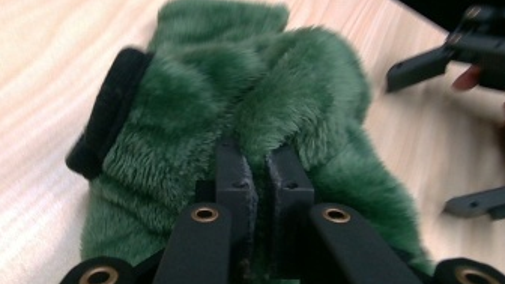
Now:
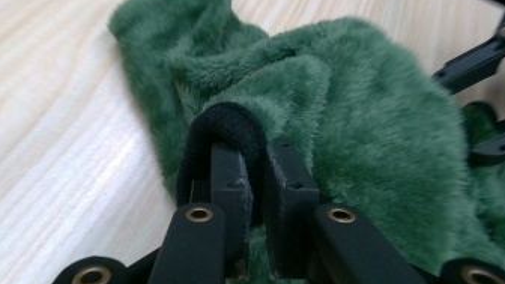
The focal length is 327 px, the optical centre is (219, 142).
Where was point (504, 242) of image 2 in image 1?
hidden
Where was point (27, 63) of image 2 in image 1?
[5, 29]
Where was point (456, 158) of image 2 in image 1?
moved
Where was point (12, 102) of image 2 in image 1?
out of view
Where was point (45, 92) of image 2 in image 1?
[18, 59]
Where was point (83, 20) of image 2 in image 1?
out of view
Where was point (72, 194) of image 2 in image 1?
[26, 160]
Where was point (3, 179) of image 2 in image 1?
out of view
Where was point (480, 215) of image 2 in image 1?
hidden
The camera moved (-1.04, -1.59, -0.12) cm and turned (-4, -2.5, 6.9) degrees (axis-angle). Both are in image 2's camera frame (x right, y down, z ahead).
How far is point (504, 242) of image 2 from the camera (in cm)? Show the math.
Same point in image 1: hidden, so can't triangulate
Estimated depth ≈ 16.7 cm
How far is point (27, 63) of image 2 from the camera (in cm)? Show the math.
Same point in image 1: (5, 29)
Lens distortion: small
With the camera's turn undone = (5, 29) rotated by (4, 2.5, -6.9) degrees = (7, 32)
Parallax in y = 32 - 63 = -31 px
Pixels from centre = 32 - 142 = -110 px
Depth = (focal length · move down - pixels from centre · move ahead) / parallax = (327 · (-1.59) - (-110) · (-0.12)) / (-31) = (-519.93 - 13.2) / (-31) = -533.13 / (-31) = 17.2 cm
